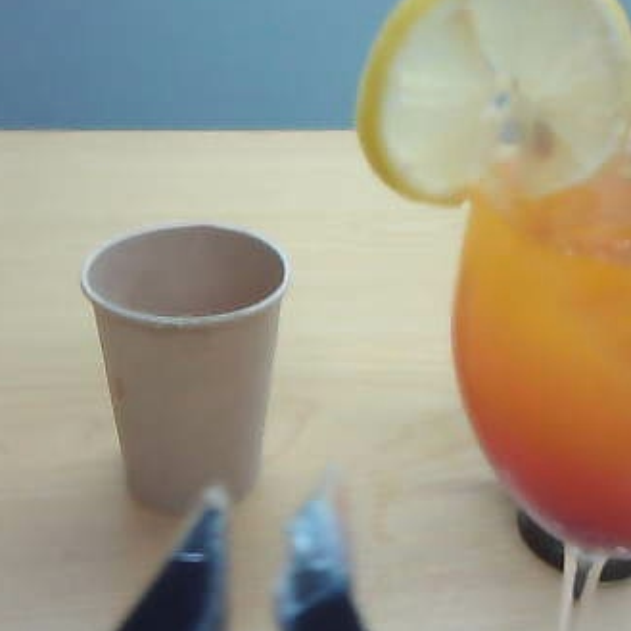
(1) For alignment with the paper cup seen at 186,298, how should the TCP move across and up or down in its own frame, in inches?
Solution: Left 2.2 in, down 5.1 in
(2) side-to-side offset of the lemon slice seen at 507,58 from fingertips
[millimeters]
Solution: Right 41 mm
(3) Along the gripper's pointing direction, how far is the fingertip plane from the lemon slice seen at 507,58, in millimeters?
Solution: 99 mm
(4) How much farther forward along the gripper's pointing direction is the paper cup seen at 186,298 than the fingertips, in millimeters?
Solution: 225 mm
